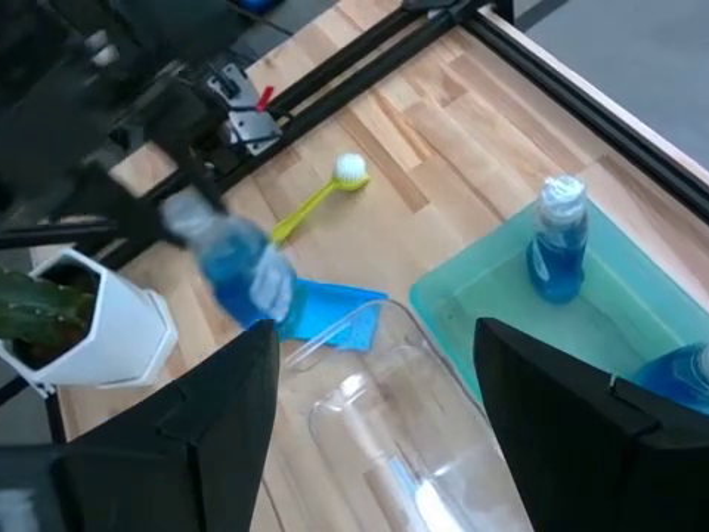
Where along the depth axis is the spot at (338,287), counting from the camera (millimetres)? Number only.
535
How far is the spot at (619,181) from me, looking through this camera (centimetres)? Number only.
50
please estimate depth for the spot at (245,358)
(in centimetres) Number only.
8
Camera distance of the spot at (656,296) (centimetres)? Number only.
44
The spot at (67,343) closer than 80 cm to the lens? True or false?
true
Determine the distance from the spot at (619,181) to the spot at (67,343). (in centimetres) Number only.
60
